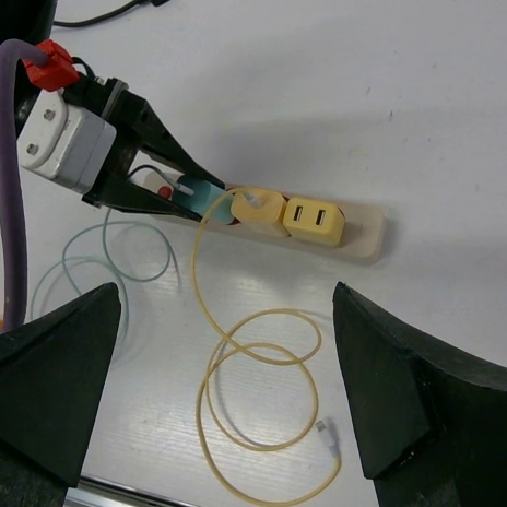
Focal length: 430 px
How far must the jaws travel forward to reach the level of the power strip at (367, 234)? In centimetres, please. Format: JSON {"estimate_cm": 15.3}
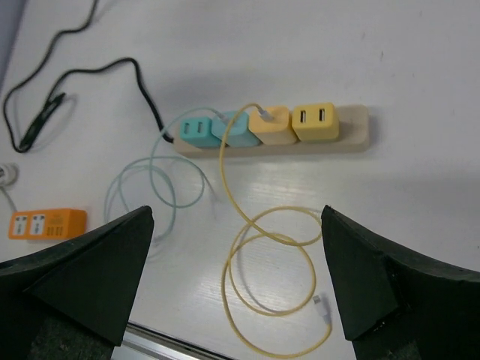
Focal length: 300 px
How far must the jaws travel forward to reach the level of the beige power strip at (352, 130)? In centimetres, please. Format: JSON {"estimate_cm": 15.6}
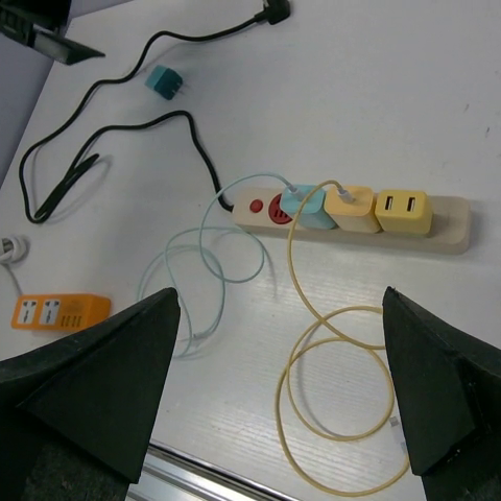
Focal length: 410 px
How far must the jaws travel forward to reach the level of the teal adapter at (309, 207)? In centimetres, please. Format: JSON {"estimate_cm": 18.3}
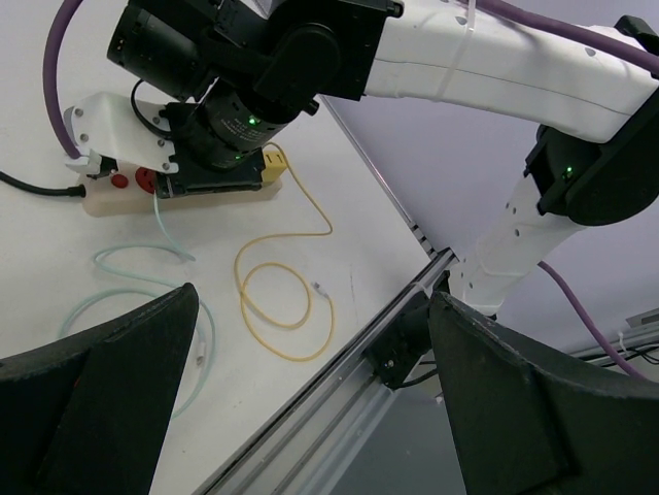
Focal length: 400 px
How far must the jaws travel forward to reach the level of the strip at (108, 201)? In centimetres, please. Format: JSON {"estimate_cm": 20.1}
